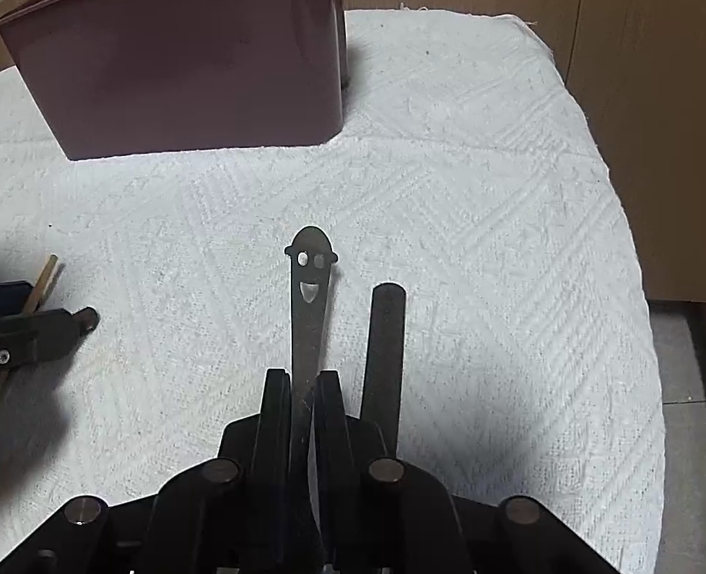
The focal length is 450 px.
- viewer distance to the spot at (x=416, y=104) (cm): 23.6
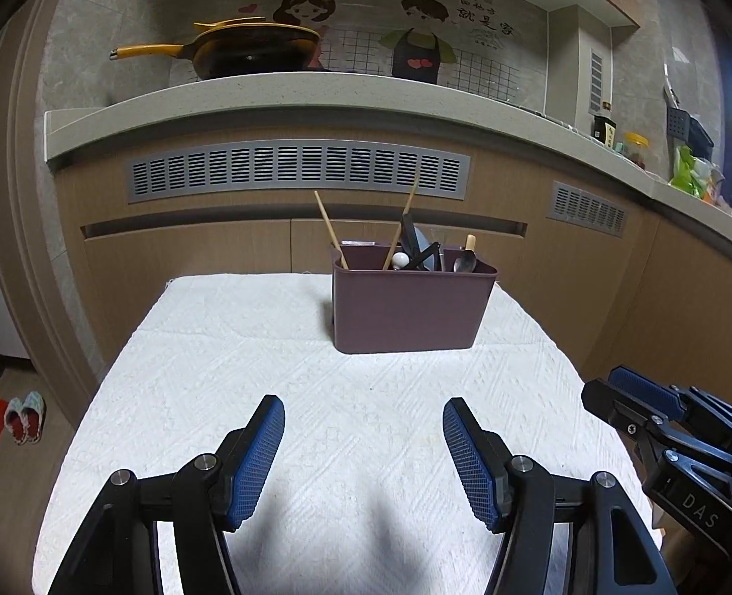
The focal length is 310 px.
- viewer distance to the spot at (x=609, y=232) (cm): 57.5
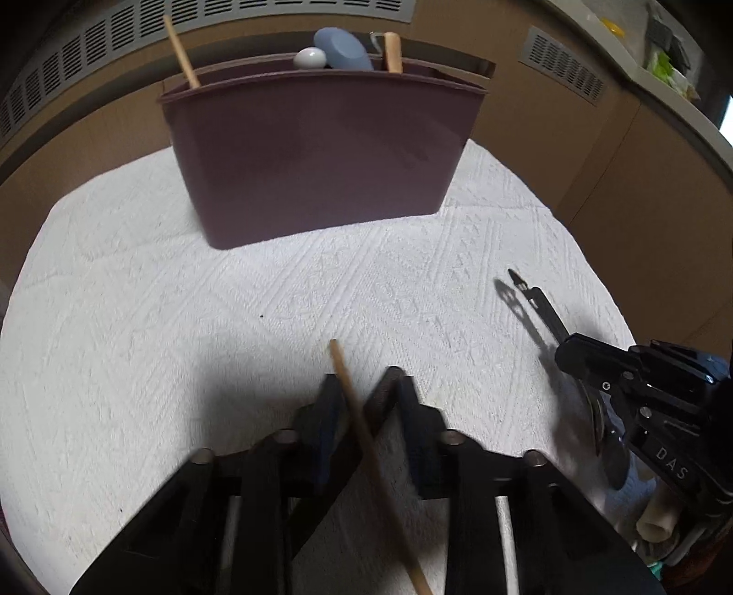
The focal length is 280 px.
- viewer distance to the spot at (x=369, y=252) (cm): 17.6
